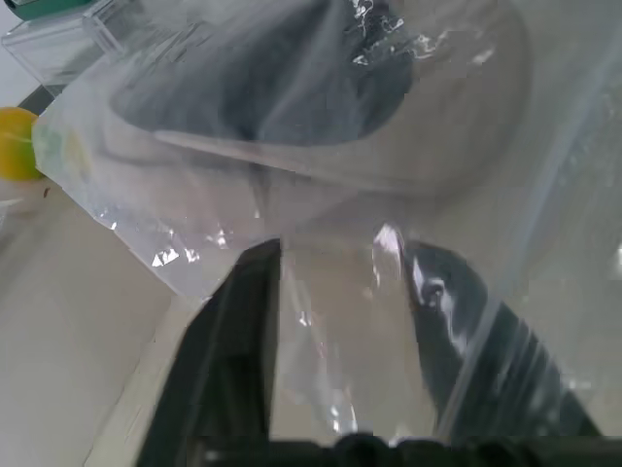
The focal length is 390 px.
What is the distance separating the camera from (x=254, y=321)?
0.071m

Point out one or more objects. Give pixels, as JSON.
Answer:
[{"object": "cap", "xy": [291, 88]}]

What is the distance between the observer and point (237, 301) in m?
0.073

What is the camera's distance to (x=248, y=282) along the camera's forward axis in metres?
0.078

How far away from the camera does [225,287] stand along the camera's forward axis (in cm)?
7.7

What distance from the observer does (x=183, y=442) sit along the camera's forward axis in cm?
5.7

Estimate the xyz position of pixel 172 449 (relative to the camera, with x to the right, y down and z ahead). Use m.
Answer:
(-0.020, 0.031, 0.057)

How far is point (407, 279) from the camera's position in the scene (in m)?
0.092

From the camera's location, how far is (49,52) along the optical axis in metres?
0.336

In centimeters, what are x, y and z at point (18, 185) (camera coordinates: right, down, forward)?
(-23.2, -4.1, 30.5)

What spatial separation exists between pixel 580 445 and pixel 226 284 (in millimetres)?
63

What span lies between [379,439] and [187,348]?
1.42 inches

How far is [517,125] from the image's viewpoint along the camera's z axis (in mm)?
186
